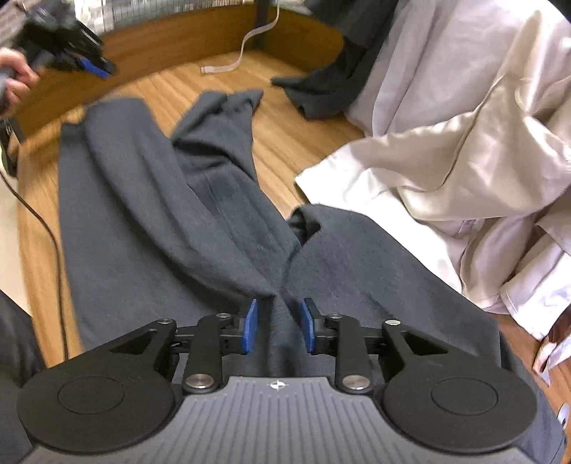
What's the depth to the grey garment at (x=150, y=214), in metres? 0.228 metres.
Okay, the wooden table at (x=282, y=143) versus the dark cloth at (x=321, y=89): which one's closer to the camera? The wooden table.
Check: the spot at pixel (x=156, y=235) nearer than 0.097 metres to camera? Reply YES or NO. NO.
